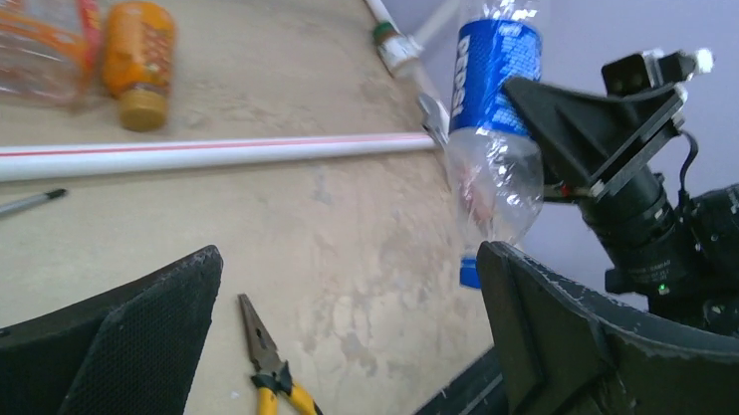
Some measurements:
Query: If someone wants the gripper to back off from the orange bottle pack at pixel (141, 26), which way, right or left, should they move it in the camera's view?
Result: right
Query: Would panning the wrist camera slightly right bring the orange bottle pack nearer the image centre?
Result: no
